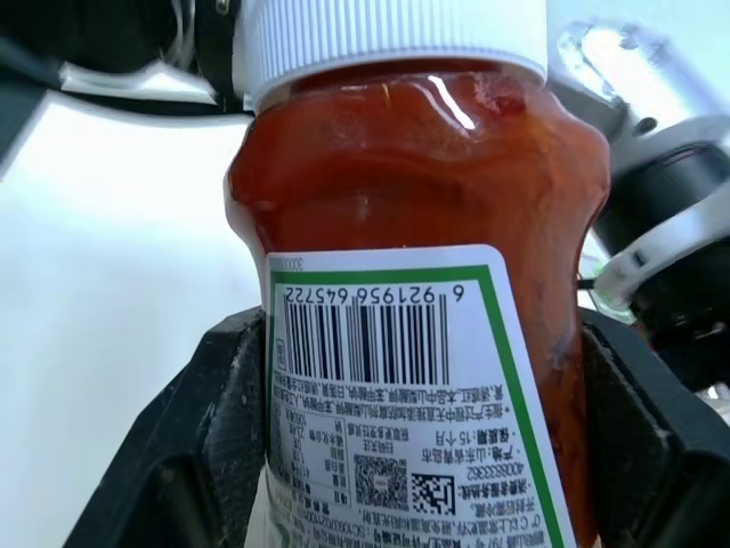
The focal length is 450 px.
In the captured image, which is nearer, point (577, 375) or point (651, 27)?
point (577, 375)

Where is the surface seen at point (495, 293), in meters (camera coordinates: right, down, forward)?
(0.018, 0.003, 0.060)

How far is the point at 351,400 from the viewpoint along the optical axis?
0.06 metres

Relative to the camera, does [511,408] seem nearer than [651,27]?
Yes

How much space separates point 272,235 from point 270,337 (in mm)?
17

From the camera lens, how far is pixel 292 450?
0.07m

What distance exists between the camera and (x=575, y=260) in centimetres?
6.8

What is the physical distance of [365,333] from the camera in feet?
0.20

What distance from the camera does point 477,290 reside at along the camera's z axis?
0.06 m

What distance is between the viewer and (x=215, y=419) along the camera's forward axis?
62 millimetres

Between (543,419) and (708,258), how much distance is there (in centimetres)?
10.2

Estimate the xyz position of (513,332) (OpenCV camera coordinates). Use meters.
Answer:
(0.021, 0.008, 0.061)

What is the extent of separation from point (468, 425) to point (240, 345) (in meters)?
0.04

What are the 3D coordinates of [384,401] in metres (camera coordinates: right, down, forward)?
(0.004, 0.018, 0.062)

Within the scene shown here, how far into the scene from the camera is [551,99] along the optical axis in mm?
65

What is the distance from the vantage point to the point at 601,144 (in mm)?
69

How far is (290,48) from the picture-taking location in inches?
2.50

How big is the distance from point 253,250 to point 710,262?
0.13 m

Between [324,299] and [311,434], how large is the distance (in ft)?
0.07

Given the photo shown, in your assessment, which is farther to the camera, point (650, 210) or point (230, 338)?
point (650, 210)

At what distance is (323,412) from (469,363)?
2.3 cm
